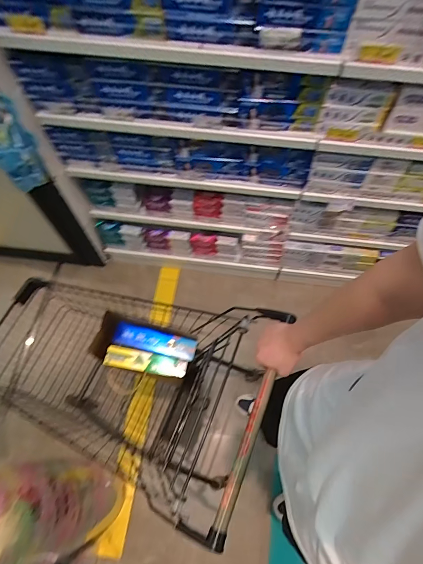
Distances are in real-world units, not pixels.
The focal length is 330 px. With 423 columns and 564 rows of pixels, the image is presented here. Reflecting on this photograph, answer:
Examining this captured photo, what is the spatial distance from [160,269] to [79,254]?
0.414m

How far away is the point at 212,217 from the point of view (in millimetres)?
1434

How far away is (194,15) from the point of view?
0.859 m

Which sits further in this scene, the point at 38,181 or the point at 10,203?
the point at 10,203

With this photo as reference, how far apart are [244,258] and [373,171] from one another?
67.1cm

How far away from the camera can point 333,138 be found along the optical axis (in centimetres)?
102.5

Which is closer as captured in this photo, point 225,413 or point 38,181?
point 38,181

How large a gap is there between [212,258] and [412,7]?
109.6 cm

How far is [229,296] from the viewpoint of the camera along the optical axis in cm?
174.6

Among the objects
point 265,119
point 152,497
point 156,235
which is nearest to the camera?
point 152,497

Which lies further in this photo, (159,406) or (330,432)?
(159,406)

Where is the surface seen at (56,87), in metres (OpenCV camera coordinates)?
(-0.477, -0.594, 1.057)

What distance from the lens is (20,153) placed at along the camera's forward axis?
1.116 meters

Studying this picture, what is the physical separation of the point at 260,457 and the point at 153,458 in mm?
556

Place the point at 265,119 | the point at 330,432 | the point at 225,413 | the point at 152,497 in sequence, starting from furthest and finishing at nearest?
the point at 225,413 > the point at 265,119 > the point at 152,497 > the point at 330,432

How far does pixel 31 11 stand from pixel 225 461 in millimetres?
1611

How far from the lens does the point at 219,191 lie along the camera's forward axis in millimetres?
1281

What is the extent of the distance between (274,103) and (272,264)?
0.764 m

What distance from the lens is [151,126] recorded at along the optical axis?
42.90 inches

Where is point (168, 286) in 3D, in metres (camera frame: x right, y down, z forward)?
(-0.238, 0.029, 1.821)

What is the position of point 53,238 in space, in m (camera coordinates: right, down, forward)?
(-0.782, -0.212, 1.668)

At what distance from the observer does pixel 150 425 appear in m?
1.118

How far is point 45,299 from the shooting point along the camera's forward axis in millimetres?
1056
